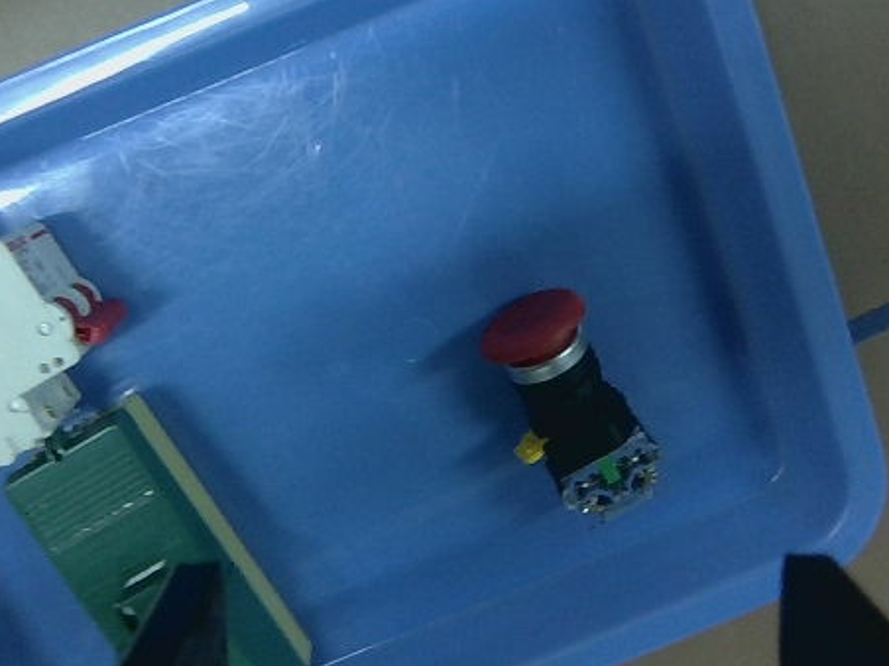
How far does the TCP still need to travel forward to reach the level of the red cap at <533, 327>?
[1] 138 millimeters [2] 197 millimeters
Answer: 1
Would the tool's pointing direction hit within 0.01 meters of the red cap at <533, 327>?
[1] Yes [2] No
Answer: 2
